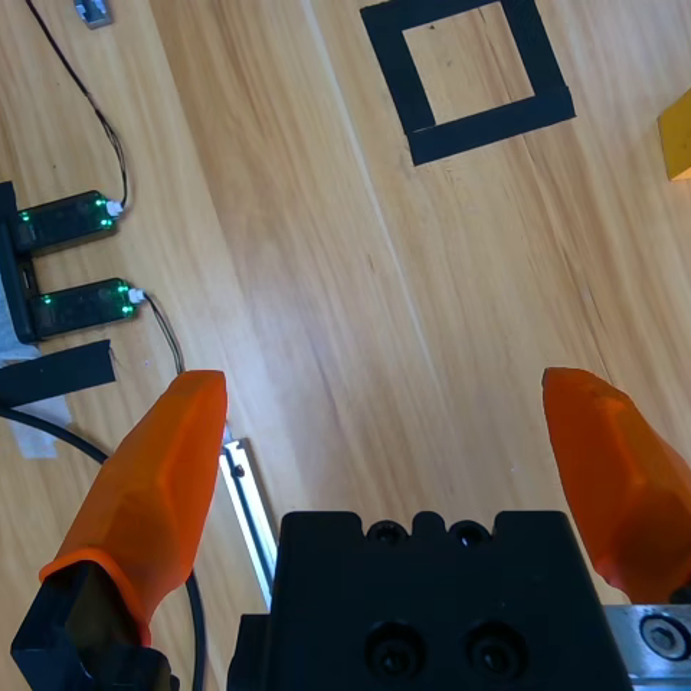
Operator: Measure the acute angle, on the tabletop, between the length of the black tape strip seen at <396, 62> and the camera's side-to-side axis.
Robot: about 71 deg
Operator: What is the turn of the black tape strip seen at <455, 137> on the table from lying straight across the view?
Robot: about 17 deg
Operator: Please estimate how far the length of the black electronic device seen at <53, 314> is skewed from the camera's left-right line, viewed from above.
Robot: about 13 deg
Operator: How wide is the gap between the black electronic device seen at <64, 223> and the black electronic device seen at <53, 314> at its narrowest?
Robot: about 2.2 cm
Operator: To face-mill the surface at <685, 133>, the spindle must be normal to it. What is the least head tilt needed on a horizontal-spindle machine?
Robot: about 1 deg
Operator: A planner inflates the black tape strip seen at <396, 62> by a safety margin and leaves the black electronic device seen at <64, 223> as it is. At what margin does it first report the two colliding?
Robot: about 17.1 cm
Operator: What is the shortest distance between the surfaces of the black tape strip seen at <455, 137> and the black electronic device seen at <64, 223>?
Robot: about 17.2 cm
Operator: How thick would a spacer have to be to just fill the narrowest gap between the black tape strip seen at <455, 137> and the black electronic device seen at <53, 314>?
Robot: about 18.0 cm
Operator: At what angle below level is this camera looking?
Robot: about 86 deg
